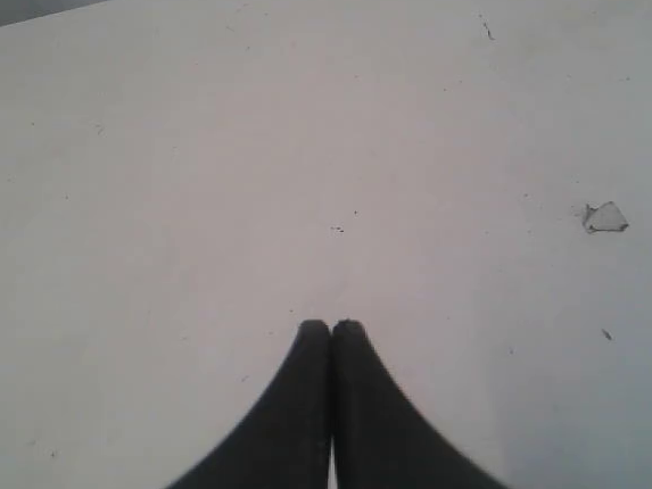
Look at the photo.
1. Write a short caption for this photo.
Gripper above a pale, speckled surface
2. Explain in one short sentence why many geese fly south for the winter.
They migrate to find milder weather and more food.
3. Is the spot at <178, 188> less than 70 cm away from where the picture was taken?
Yep.
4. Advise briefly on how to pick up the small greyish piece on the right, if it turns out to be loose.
Pinch it gently by its edges
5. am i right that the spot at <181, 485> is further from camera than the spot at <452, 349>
Nope.
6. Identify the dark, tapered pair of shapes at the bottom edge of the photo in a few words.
the gripper's fingers
